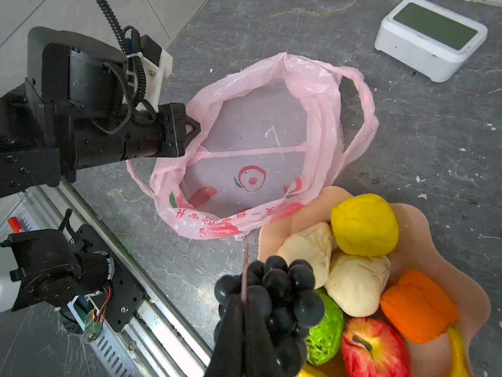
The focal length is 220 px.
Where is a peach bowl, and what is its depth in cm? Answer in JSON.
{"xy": [416, 253], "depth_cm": 26.6}
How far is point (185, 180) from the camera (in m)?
0.419
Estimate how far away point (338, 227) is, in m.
0.253
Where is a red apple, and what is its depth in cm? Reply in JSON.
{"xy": [375, 351], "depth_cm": 22.3}
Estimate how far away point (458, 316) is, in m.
0.218
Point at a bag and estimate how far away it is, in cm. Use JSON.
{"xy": [259, 161], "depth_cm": 39.6}
